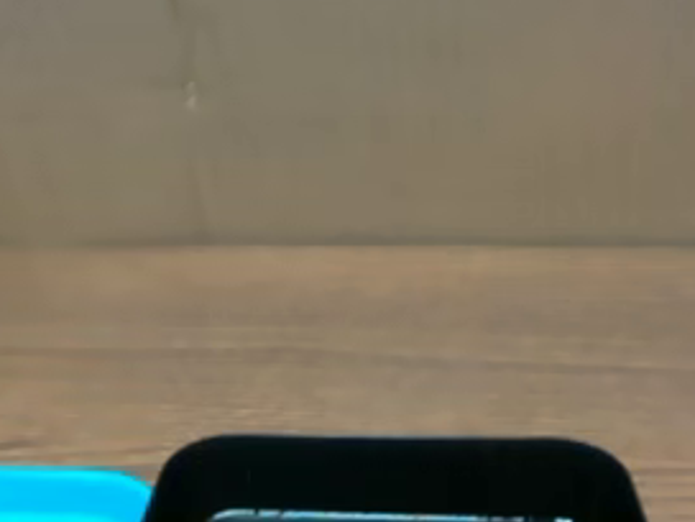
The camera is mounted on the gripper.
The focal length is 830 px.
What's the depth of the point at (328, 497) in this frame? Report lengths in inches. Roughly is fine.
~14 inches
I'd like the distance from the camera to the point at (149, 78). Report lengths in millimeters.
~606 millimeters
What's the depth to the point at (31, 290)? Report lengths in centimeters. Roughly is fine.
~60 centimeters
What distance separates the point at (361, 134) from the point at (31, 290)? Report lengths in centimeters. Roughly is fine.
~27 centimeters
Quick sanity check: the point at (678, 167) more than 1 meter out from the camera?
no
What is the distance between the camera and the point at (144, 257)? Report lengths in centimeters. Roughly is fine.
~64 centimeters
